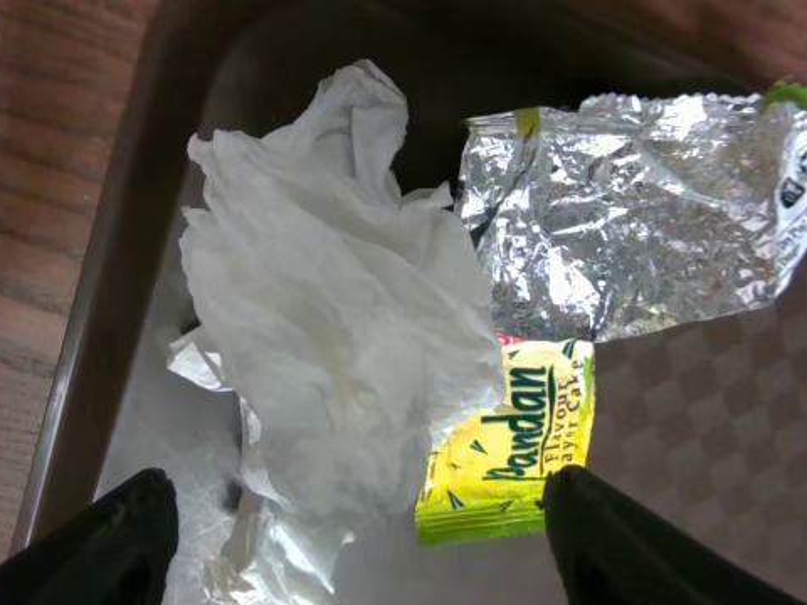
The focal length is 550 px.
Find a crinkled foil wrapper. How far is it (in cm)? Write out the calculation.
Pixel: (646, 207)
Endpoints: (655, 100), (694, 320)
Apparent size = √((694 - 655)² + (320 - 100)²) = 223 px
True size ≈ 5.7 cm
Distance = focal length · true size / apparent size = 550 · 5.7 / 223 = 14.1 cm
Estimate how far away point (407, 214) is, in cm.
13.1
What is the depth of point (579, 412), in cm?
16.8
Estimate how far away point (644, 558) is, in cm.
6.5
